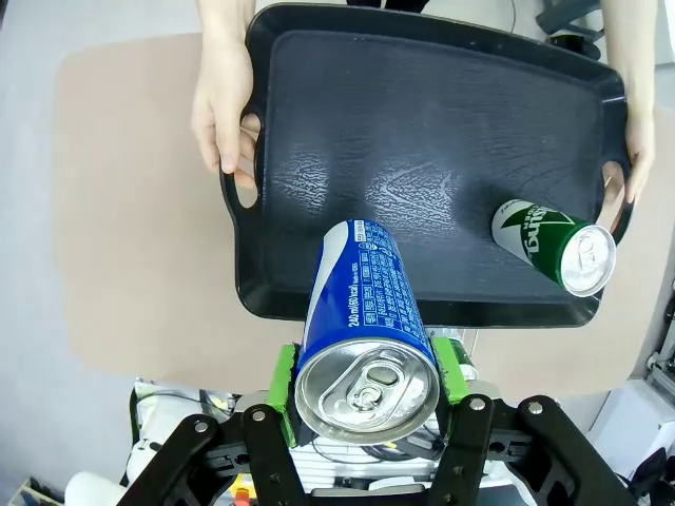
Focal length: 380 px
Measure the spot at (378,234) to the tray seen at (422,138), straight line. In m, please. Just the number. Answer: 0.167
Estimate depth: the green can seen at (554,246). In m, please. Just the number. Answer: 0.237
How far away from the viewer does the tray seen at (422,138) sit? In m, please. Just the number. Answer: 0.336
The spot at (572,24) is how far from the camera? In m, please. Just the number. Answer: 1.116
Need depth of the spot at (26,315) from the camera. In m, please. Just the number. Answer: 1.607
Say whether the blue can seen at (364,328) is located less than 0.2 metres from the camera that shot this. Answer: yes
